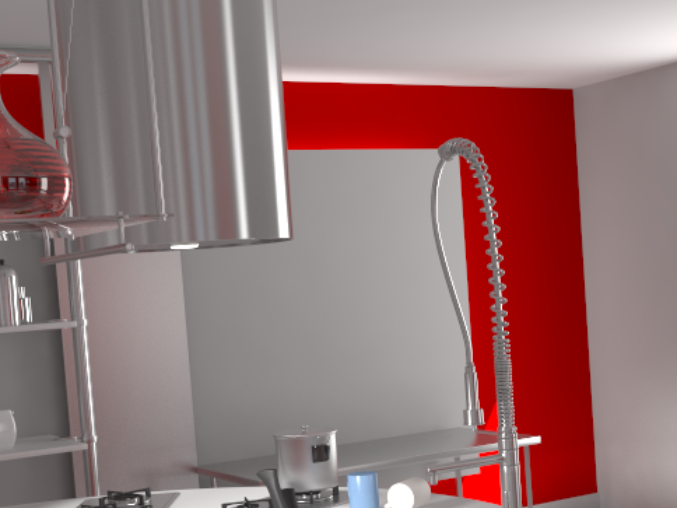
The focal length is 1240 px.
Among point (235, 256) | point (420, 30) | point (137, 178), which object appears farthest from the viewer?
point (235, 256)

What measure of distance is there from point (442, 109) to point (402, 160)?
2.16 feet

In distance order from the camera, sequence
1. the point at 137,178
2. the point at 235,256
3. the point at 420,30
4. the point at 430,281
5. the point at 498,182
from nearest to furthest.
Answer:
the point at 137,178 → the point at 420,30 → the point at 235,256 → the point at 430,281 → the point at 498,182

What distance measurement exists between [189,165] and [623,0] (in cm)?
257

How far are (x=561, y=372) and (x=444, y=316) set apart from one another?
116 centimetres

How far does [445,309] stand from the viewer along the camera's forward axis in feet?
22.2

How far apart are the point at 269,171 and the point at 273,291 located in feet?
9.14

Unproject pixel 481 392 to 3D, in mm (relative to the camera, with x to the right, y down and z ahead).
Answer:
(843, 813, 7226)

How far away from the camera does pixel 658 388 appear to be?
7117mm

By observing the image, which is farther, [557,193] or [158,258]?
[557,193]

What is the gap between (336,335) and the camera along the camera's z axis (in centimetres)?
643

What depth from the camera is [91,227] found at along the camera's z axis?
1934 millimetres

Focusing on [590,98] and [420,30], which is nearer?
[420,30]

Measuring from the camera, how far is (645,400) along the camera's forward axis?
7.21m

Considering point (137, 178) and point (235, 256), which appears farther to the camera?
point (235, 256)

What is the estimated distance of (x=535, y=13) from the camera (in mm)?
5362

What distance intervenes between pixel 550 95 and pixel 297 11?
9.58 feet

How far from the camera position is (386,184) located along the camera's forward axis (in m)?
6.63

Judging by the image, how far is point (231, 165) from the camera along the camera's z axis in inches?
135

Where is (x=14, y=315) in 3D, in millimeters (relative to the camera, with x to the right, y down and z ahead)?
(-1317, 254, 5120)

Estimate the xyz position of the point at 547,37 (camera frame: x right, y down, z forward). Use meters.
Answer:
(0.99, -1.02, 5.92)

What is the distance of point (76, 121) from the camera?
3.48 m

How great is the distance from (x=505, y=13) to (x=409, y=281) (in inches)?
71.1
